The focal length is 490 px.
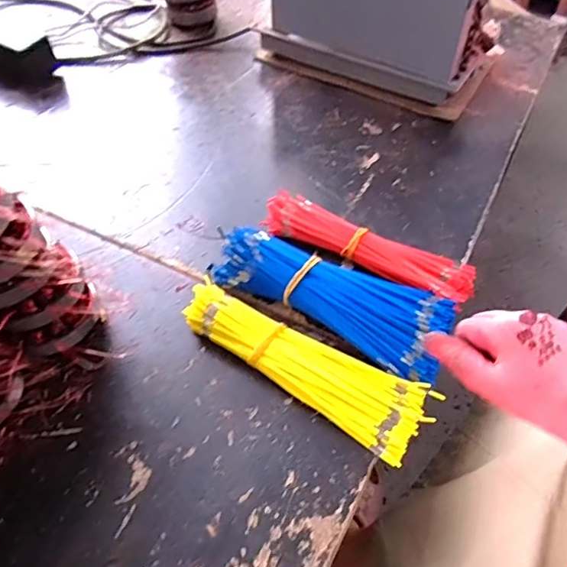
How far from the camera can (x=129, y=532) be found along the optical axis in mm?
366

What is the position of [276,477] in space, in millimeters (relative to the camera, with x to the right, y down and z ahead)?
(-5, 157, 384)

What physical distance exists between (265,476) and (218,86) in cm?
61.5

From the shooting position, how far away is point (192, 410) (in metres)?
0.431

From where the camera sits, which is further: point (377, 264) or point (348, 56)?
point (348, 56)

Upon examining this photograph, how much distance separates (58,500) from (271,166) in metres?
0.448

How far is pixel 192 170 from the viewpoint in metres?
0.644

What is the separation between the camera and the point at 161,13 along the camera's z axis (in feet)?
3.044

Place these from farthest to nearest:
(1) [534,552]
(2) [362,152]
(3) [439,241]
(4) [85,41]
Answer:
1. (4) [85,41]
2. (2) [362,152]
3. (3) [439,241]
4. (1) [534,552]

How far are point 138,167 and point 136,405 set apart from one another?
328 mm

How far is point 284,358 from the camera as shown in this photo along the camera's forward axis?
434 mm

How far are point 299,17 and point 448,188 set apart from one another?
1.198 ft

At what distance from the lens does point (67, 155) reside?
0.682 m

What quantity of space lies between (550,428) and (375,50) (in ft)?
2.032

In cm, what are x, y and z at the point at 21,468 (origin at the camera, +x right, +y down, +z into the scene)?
(-20.6, 14.8, 40.4)

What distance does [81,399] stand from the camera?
442 mm

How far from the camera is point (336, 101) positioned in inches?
30.12

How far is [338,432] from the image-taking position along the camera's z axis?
40.7cm

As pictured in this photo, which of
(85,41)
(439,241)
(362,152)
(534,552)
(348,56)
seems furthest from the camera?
(85,41)

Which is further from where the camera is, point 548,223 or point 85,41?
point 548,223

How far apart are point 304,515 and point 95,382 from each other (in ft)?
0.723

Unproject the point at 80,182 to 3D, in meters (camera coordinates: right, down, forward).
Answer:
(-0.237, -0.117, 0.635)
